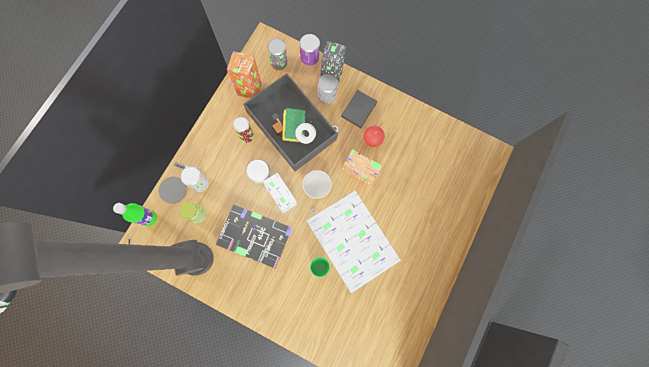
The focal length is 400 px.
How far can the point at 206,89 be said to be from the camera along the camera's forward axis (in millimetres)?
2173

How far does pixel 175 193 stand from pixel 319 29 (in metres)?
1.608

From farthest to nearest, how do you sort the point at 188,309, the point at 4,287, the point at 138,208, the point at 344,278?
the point at 188,309
the point at 344,278
the point at 138,208
the point at 4,287

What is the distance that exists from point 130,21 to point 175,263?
2.824ft

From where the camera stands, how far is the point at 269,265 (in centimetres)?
139.0

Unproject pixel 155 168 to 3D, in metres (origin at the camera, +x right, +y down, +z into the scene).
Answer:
(-0.866, -0.077, 2.077)

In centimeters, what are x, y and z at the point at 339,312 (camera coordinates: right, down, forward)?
(5.1, 44.4, 139.2)

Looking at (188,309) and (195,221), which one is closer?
(195,221)

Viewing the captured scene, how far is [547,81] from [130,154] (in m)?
2.456

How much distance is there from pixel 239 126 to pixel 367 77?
549mm

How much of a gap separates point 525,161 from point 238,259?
3.394 feet

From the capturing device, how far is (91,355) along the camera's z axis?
213.2 centimetres

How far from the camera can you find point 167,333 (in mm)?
2168

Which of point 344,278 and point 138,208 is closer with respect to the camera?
point 138,208

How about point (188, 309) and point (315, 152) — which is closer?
point (315, 152)

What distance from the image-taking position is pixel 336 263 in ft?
4.683

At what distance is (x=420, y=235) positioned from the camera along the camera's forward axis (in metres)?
1.459

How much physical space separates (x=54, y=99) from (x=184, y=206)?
512 millimetres

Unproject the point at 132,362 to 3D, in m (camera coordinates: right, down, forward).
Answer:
(-1.010, 0.942, 2.132)

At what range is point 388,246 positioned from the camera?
1.446 metres

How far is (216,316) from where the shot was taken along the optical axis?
219.5cm

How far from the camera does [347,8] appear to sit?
2630mm

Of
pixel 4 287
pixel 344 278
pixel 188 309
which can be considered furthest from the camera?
pixel 188 309
